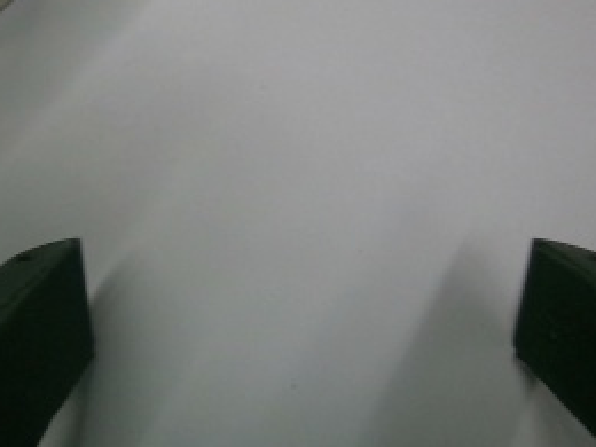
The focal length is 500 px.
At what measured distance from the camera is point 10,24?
0.131 meters

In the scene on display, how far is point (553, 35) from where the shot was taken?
0.147 m

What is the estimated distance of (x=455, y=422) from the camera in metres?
0.099

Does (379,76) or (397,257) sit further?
(379,76)

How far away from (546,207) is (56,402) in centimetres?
11.2

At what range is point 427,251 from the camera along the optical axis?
0.375 ft

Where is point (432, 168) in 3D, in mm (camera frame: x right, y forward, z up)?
(32, 124, 13)

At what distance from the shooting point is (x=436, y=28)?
0.472ft

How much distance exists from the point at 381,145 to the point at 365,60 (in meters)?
0.027

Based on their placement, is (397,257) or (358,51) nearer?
(397,257)

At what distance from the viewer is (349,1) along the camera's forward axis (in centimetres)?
14.6

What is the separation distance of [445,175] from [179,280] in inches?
2.66

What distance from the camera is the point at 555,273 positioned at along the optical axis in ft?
0.269

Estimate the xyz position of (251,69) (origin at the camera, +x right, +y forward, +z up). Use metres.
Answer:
(-0.013, 0.132, 0.041)

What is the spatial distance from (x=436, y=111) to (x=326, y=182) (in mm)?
36

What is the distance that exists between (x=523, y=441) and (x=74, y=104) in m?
0.126

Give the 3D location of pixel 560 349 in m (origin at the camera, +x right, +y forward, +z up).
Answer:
(0.041, 0.082, -0.020)

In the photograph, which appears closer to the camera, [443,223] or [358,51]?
[443,223]

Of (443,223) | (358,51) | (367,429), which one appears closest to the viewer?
(367,429)

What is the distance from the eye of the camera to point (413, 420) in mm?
98

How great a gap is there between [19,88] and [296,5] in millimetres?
79

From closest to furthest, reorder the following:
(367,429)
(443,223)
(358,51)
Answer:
(367,429) → (443,223) → (358,51)

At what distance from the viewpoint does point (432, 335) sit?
0.348ft
